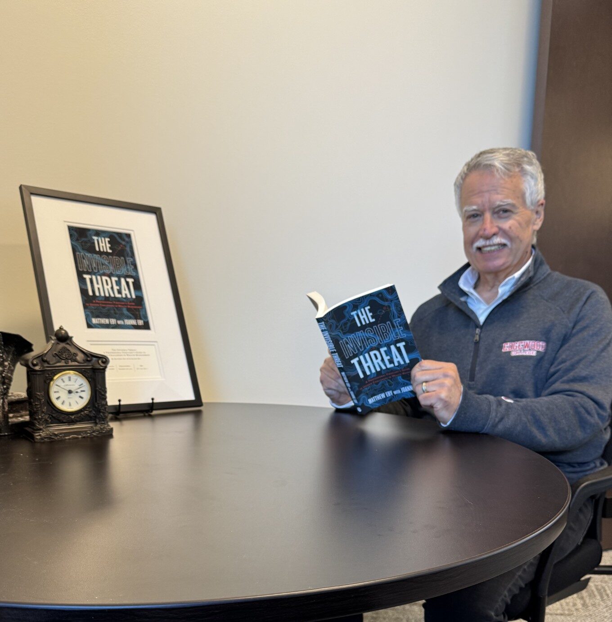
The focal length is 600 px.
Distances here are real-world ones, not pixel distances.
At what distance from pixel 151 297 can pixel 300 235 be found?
24.0 inches

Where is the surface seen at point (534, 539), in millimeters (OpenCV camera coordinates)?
(270, 270, 709)

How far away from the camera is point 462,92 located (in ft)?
7.79

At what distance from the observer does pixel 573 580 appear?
4.31 ft

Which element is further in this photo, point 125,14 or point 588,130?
point 588,130

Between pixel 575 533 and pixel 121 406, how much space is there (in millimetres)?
1117

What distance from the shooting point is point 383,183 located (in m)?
2.22

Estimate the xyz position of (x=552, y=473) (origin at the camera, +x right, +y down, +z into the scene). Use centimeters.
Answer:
(41, 27, 100)

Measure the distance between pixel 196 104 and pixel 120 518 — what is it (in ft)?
4.82

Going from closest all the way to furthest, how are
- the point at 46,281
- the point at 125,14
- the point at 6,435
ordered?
the point at 6,435, the point at 46,281, the point at 125,14

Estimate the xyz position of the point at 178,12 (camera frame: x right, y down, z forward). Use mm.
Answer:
(-389, -912, 1839)

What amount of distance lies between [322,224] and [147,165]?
63cm

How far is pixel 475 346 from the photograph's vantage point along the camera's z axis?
5.65 feet

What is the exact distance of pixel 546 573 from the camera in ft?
3.87

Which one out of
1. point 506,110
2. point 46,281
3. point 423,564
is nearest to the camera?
point 423,564

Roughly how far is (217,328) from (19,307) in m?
0.59

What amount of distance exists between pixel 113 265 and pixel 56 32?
670 mm

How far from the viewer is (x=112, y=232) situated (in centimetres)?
165

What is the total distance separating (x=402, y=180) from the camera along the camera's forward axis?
7.43 ft

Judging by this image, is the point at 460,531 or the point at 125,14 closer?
the point at 460,531

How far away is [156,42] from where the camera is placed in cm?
181

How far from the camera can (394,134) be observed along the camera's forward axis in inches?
88.1

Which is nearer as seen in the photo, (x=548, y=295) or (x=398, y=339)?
(x=398, y=339)
